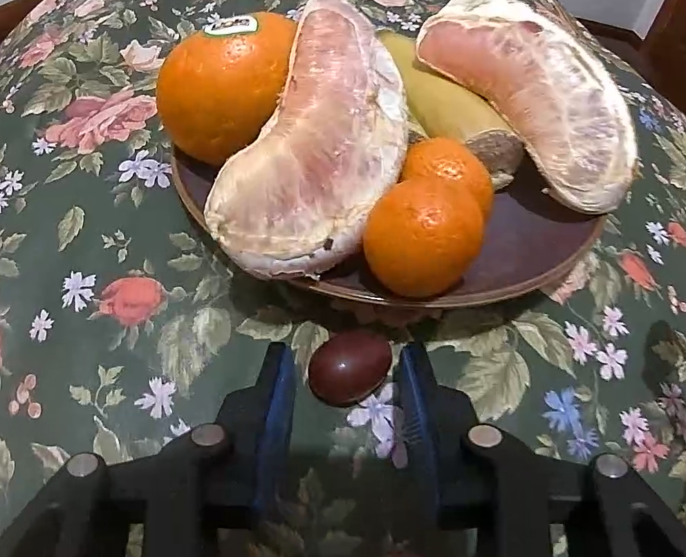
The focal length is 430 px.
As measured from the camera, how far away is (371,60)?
126 mm

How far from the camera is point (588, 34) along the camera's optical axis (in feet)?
1.188

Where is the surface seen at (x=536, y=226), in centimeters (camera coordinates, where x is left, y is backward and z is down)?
(-7.5, -15.2, -1.9)

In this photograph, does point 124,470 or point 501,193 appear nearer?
point 124,470

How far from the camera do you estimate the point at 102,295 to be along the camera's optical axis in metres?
0.130

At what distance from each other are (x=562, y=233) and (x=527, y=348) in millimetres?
45

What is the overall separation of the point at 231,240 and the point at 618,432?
142mm

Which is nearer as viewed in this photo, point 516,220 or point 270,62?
point 270,62

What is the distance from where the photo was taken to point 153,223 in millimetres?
147

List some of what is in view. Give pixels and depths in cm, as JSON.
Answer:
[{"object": "dark red fruit", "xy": [348, 366], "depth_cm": 12.0}, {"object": "fruit plate", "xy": [527, 245], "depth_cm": 14.3}, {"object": "floral tablecloth", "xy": [3, 245], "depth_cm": 12.8}]

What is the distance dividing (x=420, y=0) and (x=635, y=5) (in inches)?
83.90

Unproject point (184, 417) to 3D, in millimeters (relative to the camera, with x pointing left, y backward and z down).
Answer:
(47, -117, 42)

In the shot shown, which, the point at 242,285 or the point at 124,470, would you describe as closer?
the point at 124,470

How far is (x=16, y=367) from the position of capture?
0.360ft

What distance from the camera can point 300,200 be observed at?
0.109m

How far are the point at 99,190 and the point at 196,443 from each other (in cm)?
12.2

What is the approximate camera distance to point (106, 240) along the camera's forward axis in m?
0.140

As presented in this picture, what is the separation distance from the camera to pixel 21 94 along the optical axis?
16.4cm
